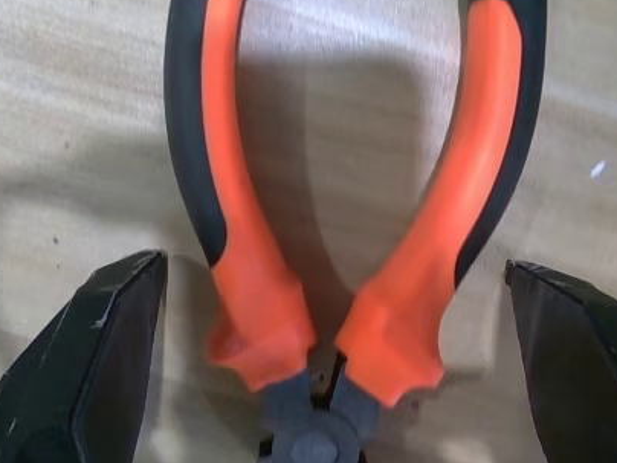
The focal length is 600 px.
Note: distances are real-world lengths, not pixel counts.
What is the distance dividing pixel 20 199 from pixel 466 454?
0.110 metres

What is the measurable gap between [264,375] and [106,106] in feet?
0.209

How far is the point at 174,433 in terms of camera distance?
12.9cm

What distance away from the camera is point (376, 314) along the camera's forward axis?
113 millimetres

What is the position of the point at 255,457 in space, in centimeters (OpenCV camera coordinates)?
(-1.2, 4.9, 13.1)

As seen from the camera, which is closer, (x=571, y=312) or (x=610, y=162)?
(x=571, y=312)

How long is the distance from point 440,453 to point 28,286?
0.096 m

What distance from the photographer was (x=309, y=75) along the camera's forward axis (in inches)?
4.97

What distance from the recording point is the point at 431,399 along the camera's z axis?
13.1 cm

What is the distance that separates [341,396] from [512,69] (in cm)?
6.9

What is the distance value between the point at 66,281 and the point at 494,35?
97mm

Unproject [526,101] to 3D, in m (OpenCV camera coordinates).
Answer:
(0.040, -0.024, 0.112)

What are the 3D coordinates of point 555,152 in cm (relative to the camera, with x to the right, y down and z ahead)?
(5.1, -1.7, 12.8)

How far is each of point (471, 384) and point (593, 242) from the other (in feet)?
0.130

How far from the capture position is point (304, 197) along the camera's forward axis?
12.8 cm

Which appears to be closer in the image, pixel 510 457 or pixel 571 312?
pixel 571 312

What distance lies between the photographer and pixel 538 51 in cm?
11.2

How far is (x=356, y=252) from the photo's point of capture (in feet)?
0.423

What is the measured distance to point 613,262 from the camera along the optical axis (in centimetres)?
13.0

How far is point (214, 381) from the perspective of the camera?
5.09 inches
